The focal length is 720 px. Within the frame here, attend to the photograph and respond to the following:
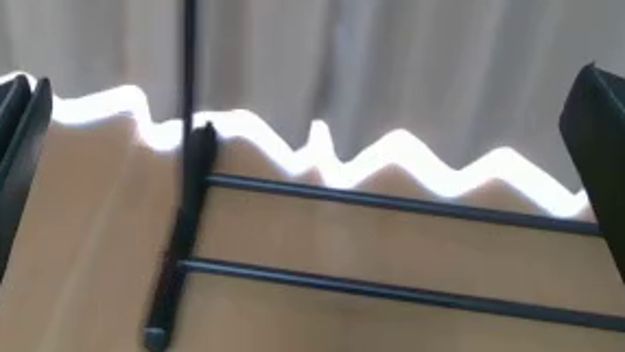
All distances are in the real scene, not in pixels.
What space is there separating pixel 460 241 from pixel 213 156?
38.7 centimetres

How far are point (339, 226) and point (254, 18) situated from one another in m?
0.322

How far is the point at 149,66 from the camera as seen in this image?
3.482 ft

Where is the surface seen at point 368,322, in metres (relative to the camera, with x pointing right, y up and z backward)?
(0.066, -0.183, -0.932)

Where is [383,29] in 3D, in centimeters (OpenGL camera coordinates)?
(9.1, 19.8, -95.7)

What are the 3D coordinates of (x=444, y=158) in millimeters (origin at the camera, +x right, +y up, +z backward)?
(194, 29, -1098)

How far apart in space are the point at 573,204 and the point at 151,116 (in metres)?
0.657

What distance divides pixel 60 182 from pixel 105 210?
9.3 cm

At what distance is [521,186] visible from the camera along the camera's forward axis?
44.18 inches

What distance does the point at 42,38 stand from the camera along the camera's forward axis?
1.051 meters

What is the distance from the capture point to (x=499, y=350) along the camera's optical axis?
0.924m

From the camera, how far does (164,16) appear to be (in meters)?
0.982

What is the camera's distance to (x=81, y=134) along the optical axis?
3.674 ft

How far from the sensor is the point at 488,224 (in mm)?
1075

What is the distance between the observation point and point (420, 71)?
102.3cm

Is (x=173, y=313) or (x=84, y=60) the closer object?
(x=173, y=313)

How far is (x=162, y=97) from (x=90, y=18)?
16.0 cm

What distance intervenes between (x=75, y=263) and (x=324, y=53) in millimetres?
442

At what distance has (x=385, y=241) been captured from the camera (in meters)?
1.033
